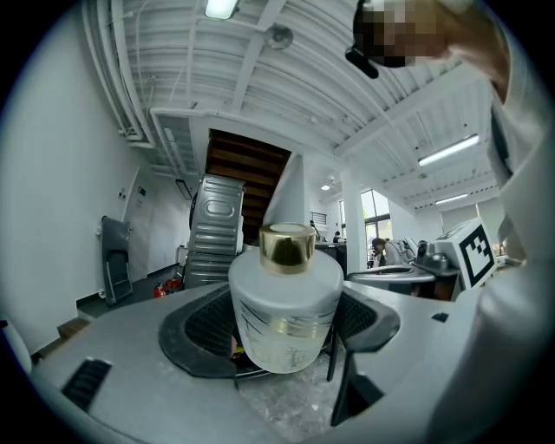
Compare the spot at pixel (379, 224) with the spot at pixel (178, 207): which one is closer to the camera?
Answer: The spot at pixel (178, 207)
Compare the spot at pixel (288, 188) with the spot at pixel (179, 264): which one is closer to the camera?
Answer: The spot at pixel (288, 188)
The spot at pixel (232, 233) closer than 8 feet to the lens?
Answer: Yes
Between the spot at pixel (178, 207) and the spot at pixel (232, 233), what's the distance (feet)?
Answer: 12 feet
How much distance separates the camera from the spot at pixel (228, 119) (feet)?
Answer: 4 feet
